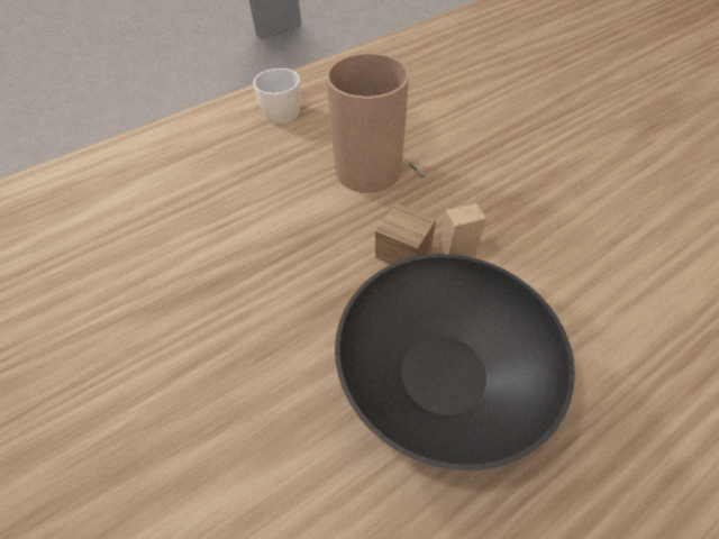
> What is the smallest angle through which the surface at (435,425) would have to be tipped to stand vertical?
56°
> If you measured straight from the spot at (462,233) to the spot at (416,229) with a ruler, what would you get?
44 millimeters
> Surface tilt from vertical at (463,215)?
90°
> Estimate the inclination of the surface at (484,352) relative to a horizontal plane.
32°
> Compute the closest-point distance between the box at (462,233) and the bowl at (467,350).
14 millimeters
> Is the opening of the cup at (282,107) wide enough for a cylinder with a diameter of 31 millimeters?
yes
